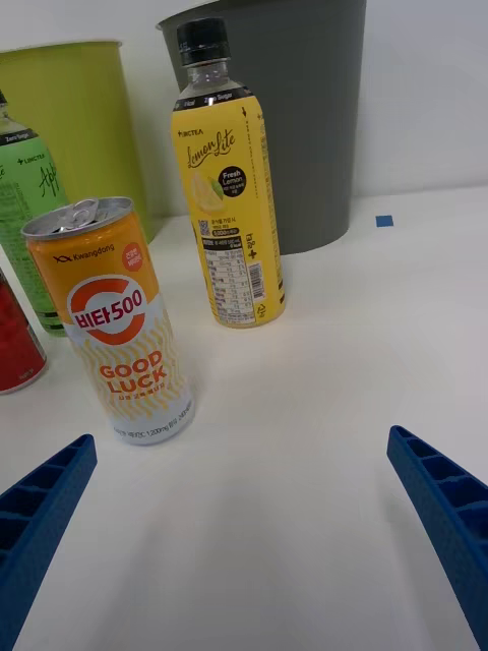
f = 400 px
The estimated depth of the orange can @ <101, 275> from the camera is 17.5cm.
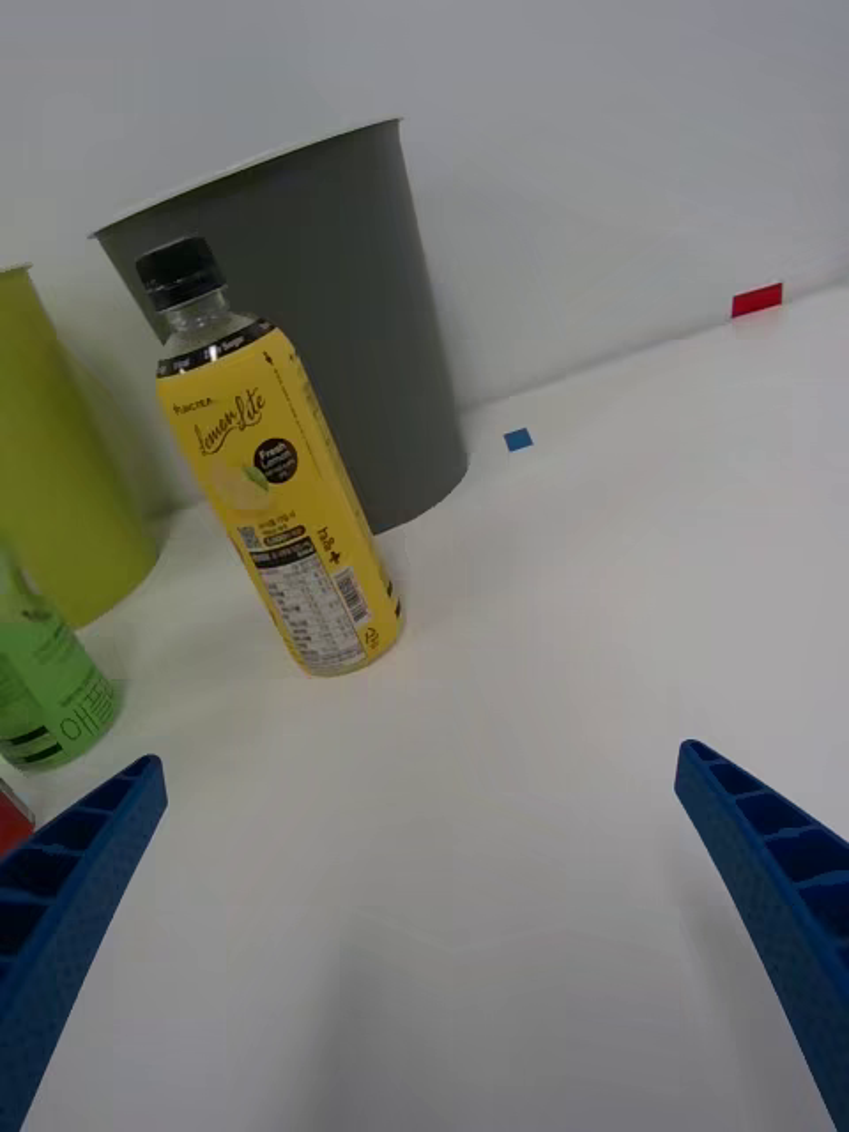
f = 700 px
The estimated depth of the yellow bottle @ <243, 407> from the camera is 28.1cm.
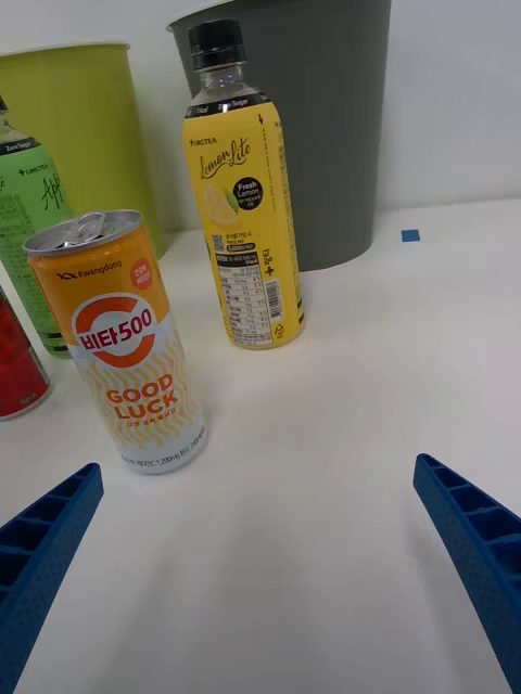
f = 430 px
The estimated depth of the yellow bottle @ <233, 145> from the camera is 24.7cm.
